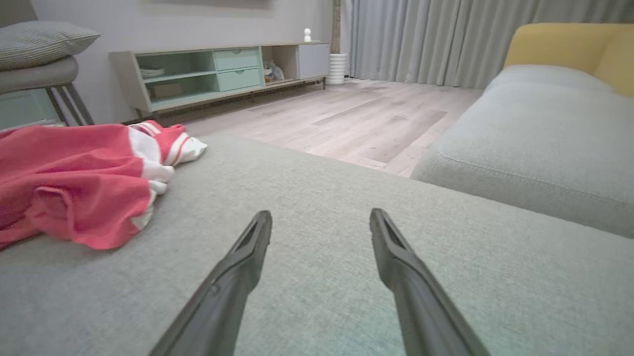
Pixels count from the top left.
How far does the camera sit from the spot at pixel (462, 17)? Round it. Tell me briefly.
About 271 centimeters.

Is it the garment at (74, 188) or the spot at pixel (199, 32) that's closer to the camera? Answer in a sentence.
That's the garment at (74, 188).

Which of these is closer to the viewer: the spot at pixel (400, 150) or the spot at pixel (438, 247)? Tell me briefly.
the spot at pixel (438, 247)

